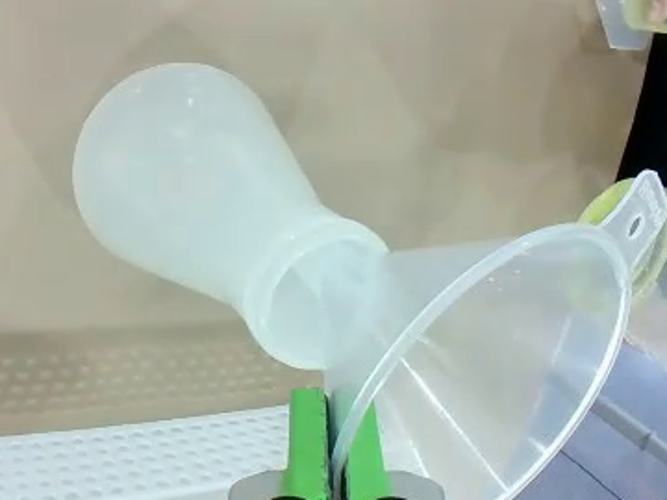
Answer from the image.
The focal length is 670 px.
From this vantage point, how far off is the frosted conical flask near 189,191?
23.1 cm
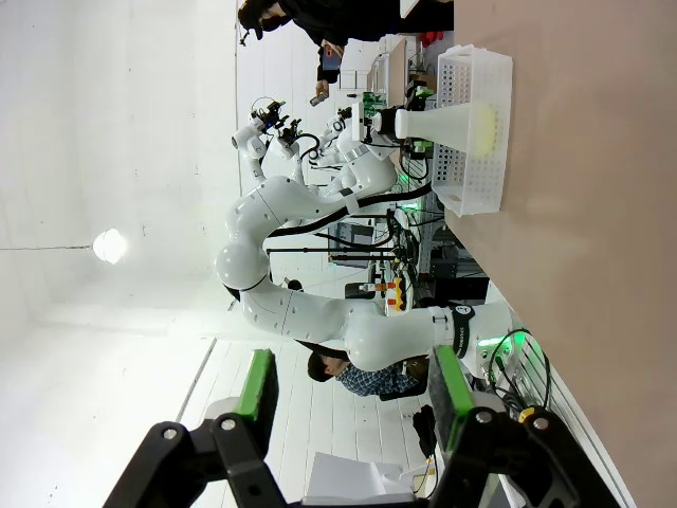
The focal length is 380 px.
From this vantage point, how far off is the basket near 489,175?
59.5 cm
